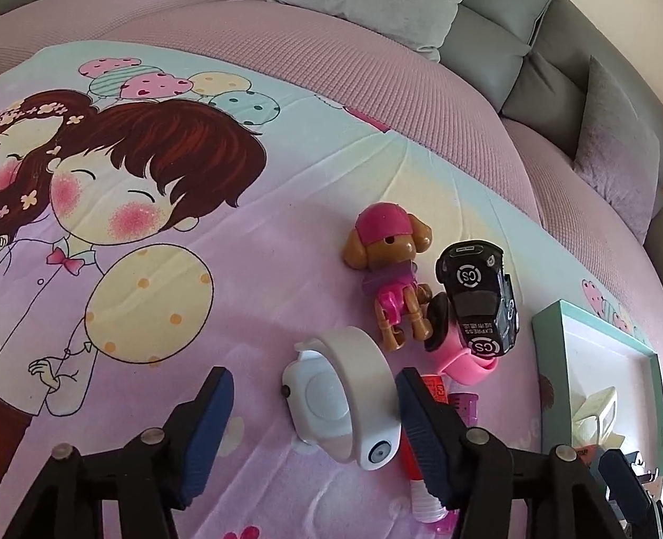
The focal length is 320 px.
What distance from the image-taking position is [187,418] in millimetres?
75

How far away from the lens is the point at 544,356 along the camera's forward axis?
0.194m

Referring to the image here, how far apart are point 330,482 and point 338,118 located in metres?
0.277

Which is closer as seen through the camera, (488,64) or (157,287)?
(157,287)

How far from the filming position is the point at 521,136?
2.127 ft

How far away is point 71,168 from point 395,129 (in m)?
0.304

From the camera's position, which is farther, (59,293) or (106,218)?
(106,218)

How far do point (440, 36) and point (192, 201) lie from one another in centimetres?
71.6

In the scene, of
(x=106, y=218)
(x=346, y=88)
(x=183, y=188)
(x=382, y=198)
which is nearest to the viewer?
(x=106, y=218)

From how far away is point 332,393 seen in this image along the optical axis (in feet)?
0.426

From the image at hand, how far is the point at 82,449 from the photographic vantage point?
0.087 m

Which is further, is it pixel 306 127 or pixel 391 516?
pixel 306 127

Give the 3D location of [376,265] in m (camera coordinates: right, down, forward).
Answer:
(0.024, -0.002, 0.171)

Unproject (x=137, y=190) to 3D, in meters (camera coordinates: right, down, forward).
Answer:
(-0.110, -0.047, 0.158)

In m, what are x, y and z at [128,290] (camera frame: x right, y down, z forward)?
(-0.096, 0.009, 0.132)

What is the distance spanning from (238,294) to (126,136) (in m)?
0.141

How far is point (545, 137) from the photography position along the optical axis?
2.291ft

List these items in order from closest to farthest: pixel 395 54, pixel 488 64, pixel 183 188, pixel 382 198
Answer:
pixel 183 188
pixel 382 198
pixel 395 54
pixel 488 64

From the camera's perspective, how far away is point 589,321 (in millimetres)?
216

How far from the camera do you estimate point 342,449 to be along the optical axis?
0.113m

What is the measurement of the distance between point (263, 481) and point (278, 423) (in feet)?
0.088

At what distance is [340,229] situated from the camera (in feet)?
0.637

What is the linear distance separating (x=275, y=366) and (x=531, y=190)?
49.0cm
